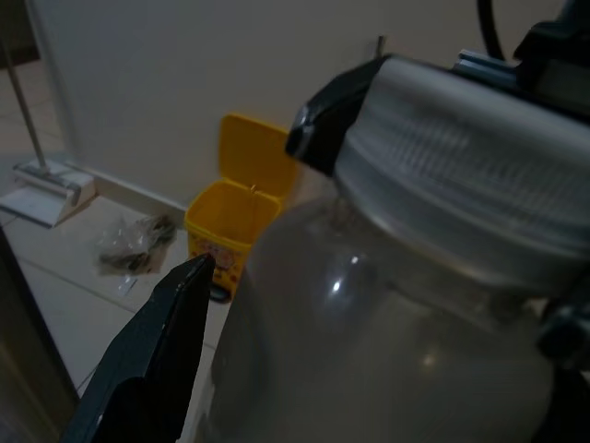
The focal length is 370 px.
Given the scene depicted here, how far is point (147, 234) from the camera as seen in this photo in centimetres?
117.3

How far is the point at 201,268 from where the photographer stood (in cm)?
9.5

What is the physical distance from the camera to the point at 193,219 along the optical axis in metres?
1.05

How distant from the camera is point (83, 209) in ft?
4.32

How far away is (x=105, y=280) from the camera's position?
1.12m

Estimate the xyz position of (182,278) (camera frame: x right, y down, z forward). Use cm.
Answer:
(-2.7, 1.4, 8.9)

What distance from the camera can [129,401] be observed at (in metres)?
0.07

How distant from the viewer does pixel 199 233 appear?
1.00m

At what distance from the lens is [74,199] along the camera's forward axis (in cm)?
127.7

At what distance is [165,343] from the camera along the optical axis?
0.07 meters
